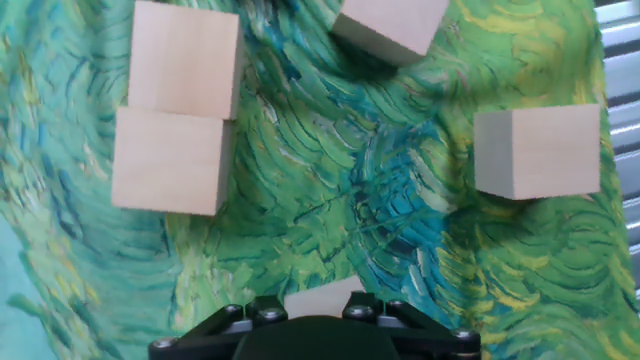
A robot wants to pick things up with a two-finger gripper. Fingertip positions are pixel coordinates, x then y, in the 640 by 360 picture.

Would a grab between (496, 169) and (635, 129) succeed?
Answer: No

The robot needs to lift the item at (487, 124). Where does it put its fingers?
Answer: [[488, 222], [557, 78]]

